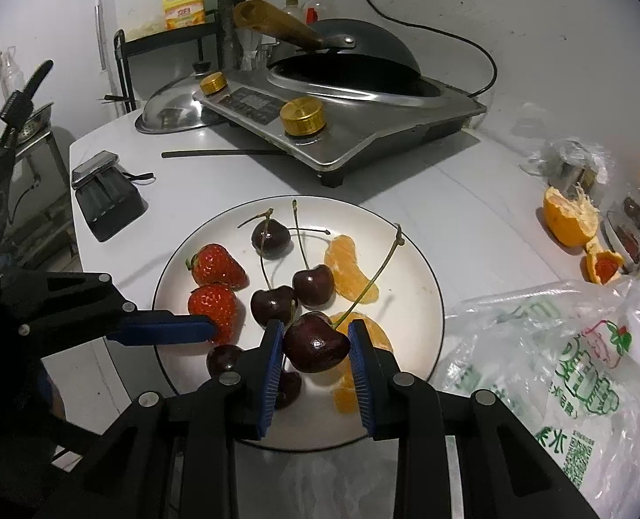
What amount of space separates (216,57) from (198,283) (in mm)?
1054

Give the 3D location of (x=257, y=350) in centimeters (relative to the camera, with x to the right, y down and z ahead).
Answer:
(-2.3, 3.4, 9.7)

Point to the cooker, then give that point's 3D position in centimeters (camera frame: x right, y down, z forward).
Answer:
(363, 128), at (3.9, -11.6, 22.1)

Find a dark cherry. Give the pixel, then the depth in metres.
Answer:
(316, 349), 0.107 metres

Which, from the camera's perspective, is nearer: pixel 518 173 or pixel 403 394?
pixel 403 394

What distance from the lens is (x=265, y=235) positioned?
19.6 cm

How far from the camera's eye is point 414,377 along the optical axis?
7.9cm

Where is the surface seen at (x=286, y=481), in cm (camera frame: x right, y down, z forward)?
(-1.8, 12.3, 11.4)

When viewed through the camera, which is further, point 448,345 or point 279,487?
point 448,345

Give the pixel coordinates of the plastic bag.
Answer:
[563, 364]

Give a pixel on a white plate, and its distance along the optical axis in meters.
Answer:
(426, 275), 0.176 meters

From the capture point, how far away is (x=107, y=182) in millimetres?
240

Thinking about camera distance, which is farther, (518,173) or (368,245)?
(518,173)

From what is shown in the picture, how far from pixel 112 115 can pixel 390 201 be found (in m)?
1.324

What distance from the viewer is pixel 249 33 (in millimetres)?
684

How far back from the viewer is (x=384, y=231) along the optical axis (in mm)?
203

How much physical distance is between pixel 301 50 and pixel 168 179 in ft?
0.914

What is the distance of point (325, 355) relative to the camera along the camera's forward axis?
0.107 m

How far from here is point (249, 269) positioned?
0.202 m

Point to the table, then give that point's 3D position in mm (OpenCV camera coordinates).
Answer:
(474, 213), at (180, -53, 280)

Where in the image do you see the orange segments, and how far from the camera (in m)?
[349,269], 0.187 m

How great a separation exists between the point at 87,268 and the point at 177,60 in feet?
3.428

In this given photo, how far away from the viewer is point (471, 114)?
32.4 centimetres
